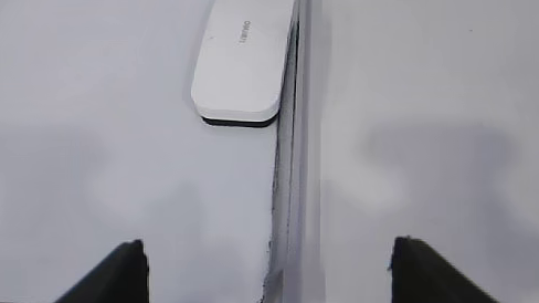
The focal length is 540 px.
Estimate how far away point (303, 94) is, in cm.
40.7
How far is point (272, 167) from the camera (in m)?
0.37
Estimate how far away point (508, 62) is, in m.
0.42
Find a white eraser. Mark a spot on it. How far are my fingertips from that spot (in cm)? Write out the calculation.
Where the fingertips would meet: pixel (266, 274), depth ≈ 12.1 cm
White eraser: pixel (236, 89), depth ≈ 36.9 cm
Forward = object depth − fingertip depth = 36.9 − 12.1 = 24.8 cm
Right of the fingertips ≈ -2.3 cm
Down from the fingertips ≈ -7.4 cm
Straight-line distance = √(forward² + right² + down²) = √(24.8² + (-2.3)² + (-7.4)²) = 26.0 cm
